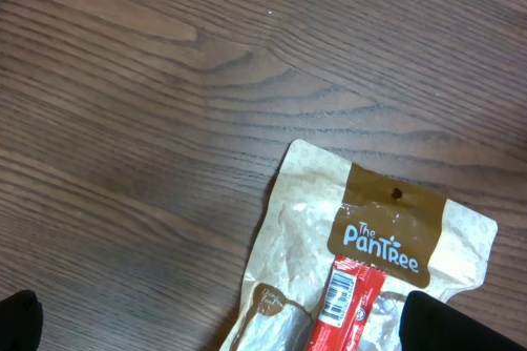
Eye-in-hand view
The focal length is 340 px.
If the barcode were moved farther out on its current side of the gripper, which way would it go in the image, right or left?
right

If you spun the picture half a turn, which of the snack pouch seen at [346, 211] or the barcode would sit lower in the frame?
the snack pouch

